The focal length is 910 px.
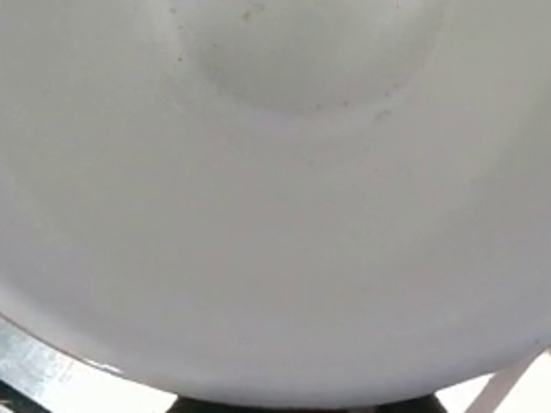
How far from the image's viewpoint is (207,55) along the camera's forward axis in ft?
0.479

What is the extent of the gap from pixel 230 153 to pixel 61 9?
31 mm

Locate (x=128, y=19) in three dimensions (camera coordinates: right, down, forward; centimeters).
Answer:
(-2.2, -2.8, 13.8)

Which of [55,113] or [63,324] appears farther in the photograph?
[55,113]

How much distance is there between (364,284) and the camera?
11.1 cm

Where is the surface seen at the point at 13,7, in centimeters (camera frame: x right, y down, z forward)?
(-3.4, -2.6, 12.2)

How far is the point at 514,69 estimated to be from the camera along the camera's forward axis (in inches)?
5.09

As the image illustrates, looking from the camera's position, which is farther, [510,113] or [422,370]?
[510,113]

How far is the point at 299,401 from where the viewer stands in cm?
10.0

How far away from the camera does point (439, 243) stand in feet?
0.378

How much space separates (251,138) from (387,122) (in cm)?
2.1

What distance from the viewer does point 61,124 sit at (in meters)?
0.121

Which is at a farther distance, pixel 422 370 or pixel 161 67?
pixel 161 67

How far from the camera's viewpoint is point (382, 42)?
0.480 feet

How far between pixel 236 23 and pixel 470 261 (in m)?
0.059

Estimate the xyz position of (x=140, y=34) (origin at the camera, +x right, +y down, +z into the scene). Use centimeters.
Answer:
(-2.0, -2.6, 14.0)

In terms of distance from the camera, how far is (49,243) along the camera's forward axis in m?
0.107

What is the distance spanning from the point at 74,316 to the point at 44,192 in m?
0.020

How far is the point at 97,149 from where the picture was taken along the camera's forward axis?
12.2cm

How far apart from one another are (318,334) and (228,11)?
2.48 inches

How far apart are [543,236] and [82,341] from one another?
5.5 centimetres
